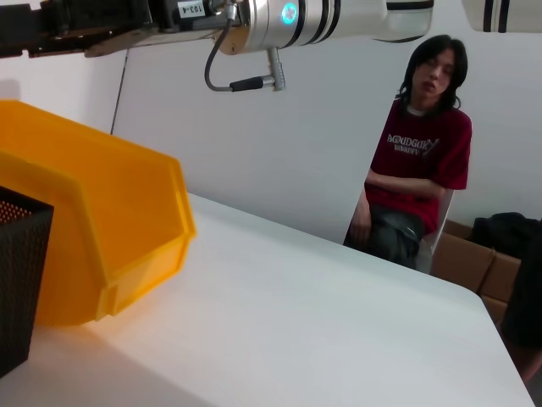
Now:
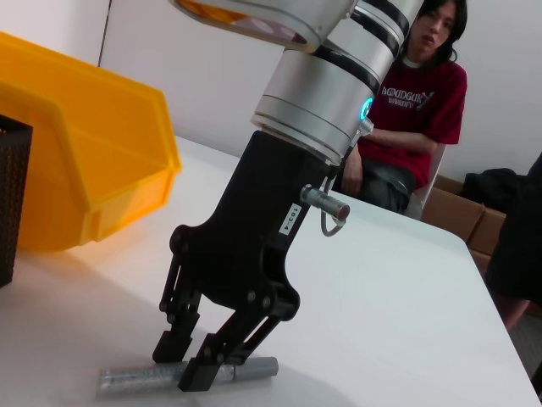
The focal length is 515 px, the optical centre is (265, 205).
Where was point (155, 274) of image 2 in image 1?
[170, 345]
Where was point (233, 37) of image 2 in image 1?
[243, 98]
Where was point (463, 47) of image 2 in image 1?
[466, 94]
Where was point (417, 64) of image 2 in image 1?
[421, 112]
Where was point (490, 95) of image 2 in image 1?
[495, 140]
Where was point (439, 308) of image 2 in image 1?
[460, 373]
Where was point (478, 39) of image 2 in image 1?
[481, 86]
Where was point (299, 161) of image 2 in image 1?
moved
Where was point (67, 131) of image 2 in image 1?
[86, 207]
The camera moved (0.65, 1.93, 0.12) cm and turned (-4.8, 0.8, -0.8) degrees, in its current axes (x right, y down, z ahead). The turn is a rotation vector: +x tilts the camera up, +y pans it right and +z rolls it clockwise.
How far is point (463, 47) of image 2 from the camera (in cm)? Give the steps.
In image 1: (466, 94)
Lens distortion: small
Corrected for the turn = (466, 94) rotated by (4.8, -0.8, 0.8) degrees = (464, 51)
Disparity in y = 51 - 47 = 4 px, too small to triangulate
Depth: about 273.1 cm
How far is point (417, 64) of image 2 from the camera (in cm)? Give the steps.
In image 1: (421, 112)
Lens distortion: small
Corrected for the turn = (421, 112) rotated by (4.8, -0.8, 0.8) degrees = (418, 69)
Disparity in y = 69 - 64 = 5 px, too small to triangulate
Depth: about 206.8 cm
